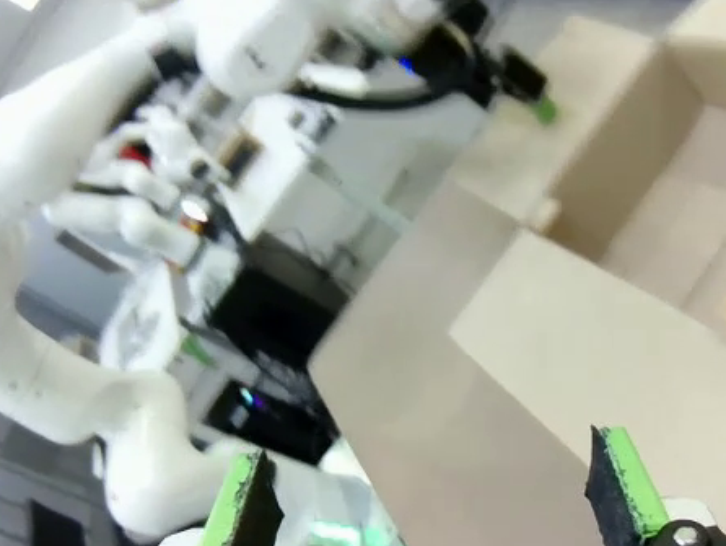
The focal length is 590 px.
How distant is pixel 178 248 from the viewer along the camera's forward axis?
1806 millimetres

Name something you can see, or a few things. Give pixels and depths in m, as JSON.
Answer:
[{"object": "box", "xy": [699, 189], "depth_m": 0.519}]

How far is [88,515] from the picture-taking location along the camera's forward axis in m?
3.842

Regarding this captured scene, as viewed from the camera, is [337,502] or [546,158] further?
[337,502]

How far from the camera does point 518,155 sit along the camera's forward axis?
58.2cm

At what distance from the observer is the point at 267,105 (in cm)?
230.5

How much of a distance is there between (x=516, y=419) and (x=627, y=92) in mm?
344

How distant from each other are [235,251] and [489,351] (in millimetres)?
1497

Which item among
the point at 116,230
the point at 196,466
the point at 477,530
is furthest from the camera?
the point at 116,230

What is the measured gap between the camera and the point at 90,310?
4935 mm

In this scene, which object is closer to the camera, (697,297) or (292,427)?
(697,297)

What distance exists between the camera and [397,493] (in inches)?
25.04

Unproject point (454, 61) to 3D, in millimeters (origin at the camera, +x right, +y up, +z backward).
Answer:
(79, 189, -501)

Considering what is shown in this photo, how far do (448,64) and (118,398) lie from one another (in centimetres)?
53.9

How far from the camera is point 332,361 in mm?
882

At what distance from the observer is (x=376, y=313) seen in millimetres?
851

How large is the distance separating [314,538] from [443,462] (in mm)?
292

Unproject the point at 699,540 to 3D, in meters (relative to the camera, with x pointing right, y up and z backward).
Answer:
(0.059, -0.046, -0.084)
